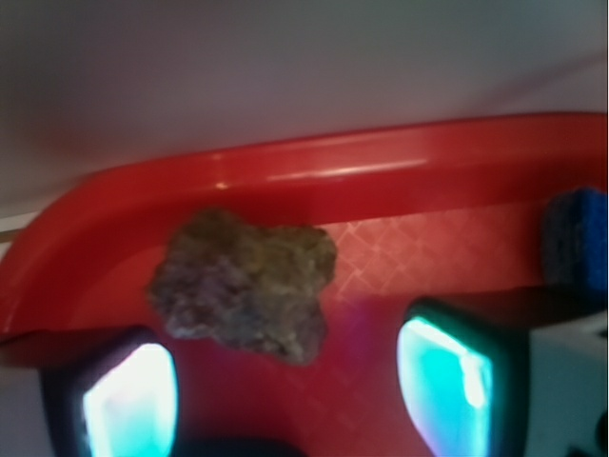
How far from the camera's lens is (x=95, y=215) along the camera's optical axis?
90 mm

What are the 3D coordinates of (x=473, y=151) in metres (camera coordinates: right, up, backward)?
(0.053, 0.023, -0.087)

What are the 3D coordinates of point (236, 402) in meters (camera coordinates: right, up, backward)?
(-0.016, -0.053, -0.096)

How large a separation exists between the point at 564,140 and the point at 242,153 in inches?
3.82

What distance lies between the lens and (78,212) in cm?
9.0

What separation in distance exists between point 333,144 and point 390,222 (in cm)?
3.2

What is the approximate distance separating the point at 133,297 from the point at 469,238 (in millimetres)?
109

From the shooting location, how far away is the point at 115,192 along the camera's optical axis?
9.1 centimetres

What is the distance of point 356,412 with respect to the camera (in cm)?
9.3

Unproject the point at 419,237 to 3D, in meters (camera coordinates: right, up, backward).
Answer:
(0.041, -0.001, -0.099)

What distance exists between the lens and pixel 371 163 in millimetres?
88

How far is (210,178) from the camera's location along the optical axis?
3.54 inches

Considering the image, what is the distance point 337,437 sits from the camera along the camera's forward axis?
0.304ft

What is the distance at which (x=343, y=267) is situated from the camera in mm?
99

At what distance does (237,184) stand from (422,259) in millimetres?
61

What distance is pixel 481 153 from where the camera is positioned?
87mm

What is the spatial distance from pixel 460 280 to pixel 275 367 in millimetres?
63

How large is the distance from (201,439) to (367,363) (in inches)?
2.24
